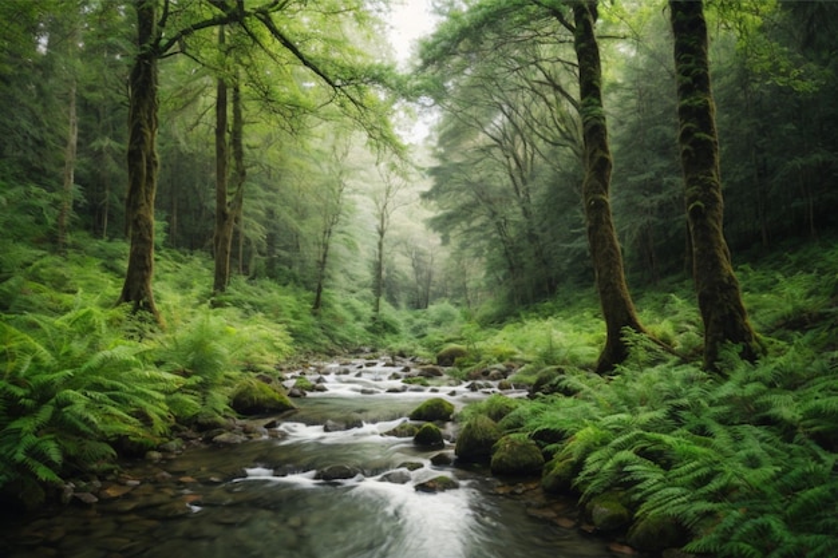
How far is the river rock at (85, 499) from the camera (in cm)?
430.1
